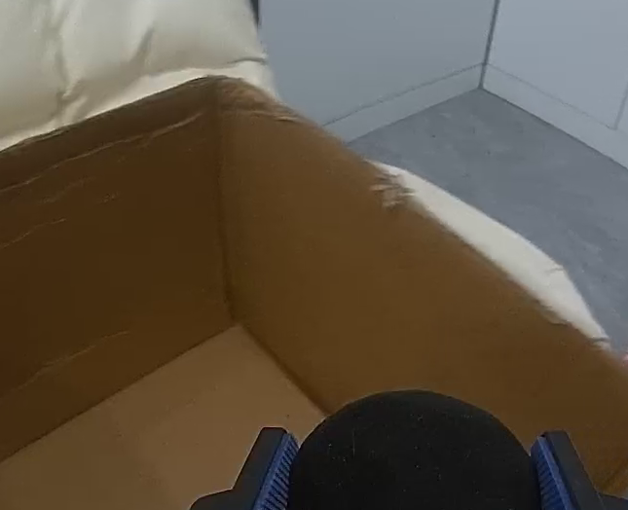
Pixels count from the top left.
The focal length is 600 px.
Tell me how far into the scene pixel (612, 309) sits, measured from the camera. 103.5 cm
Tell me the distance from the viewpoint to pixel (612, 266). 112.0 cm
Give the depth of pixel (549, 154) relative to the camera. 140.1 cm
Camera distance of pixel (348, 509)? 10.9 cm
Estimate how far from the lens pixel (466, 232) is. 38.8 cm
